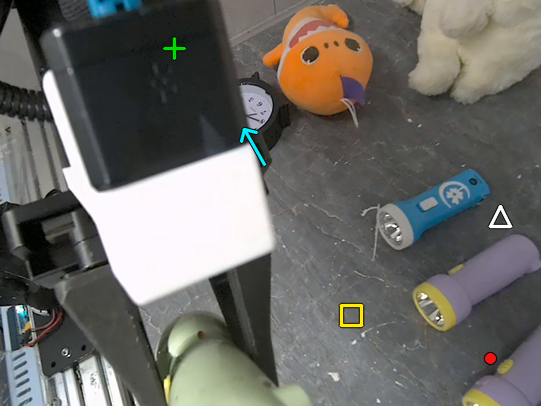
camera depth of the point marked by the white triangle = 462 mm
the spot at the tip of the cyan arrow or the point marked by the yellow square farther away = The point marked by the yellow square
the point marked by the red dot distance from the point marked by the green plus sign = 435 mm
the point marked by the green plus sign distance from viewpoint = 65 mm
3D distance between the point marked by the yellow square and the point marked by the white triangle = 198 mm
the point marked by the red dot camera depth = 397 mm
